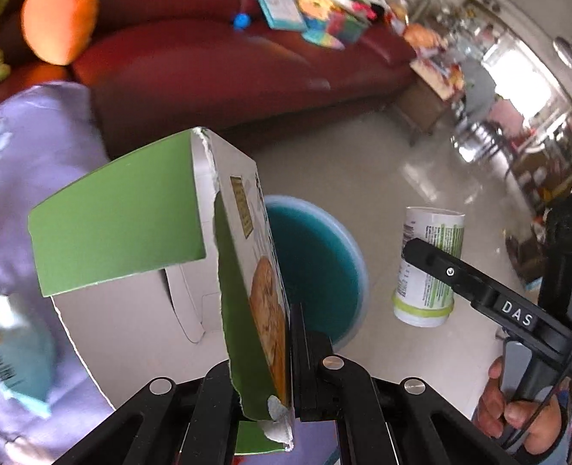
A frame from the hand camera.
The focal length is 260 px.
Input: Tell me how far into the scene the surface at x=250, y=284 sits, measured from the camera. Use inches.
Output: 2.7 in, roughly.
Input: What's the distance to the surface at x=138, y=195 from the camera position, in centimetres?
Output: Estimated at 6.1 cm.
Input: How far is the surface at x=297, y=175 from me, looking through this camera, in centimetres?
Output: It's roughly 107.9 cm from the lens.
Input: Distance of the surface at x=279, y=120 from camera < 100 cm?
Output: yes
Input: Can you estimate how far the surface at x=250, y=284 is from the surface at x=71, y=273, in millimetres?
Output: Approximately 60 mm.
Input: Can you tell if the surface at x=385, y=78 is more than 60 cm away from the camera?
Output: yes
